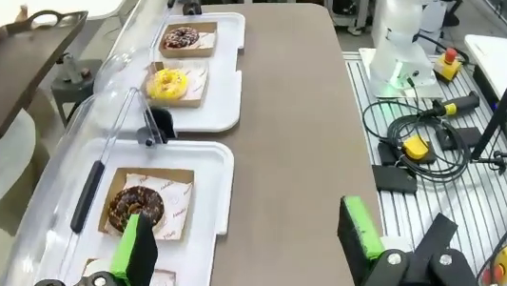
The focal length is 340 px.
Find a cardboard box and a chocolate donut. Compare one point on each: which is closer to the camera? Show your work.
Cardboard box: pixel (204, 28), depth ≈ 92.7 cm
Chocolate donut: pixel (136, 199), depth ≈ 54.0 cm
Comparison: 54.0 < 92.7
Closer to the camera: chocolate donut
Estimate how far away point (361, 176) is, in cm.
56.8
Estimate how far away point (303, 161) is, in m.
0.606
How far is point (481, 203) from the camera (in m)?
0.623
